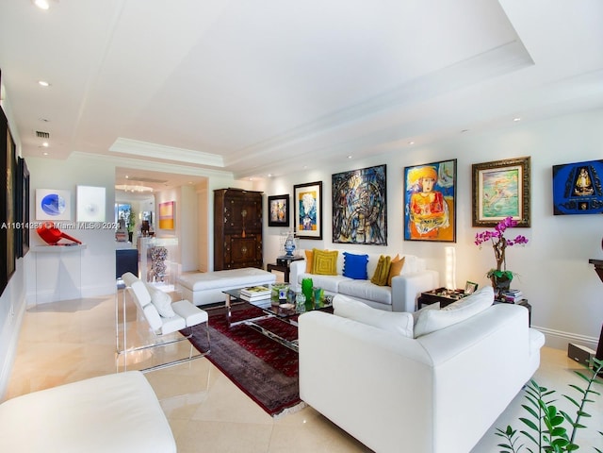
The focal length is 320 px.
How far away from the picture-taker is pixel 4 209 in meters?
2.13

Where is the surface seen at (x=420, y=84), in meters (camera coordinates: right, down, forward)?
(1.21, -1.44, 3.21)

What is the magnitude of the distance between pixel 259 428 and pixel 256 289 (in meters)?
1.99

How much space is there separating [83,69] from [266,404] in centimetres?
289

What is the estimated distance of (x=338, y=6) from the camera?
2.15 metres

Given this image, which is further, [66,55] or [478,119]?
[478,119]

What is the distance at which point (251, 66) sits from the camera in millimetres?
2959

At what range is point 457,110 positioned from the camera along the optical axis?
11.3 ft

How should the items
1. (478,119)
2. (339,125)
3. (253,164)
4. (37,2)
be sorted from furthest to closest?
(253,164), (339,125), (478,119), (37,2)

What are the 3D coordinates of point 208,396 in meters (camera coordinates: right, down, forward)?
(-0.72, 1.33, 2.46)

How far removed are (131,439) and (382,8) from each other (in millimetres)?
2838

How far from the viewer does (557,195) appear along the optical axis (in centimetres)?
337

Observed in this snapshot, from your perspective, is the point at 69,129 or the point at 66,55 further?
the point at 69,129

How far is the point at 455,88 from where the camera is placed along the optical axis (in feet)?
9.79

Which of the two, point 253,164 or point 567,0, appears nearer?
point 567,0

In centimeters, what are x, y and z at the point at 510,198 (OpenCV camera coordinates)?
(249, -33, 376)

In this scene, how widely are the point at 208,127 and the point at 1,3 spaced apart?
3.11 meters

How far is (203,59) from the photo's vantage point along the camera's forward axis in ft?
9.34

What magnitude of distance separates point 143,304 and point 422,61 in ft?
11.1

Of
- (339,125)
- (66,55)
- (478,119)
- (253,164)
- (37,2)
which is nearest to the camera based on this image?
(37,2)

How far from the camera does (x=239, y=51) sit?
107 inches

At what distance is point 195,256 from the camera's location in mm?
8914

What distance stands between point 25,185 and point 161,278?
3.02 m
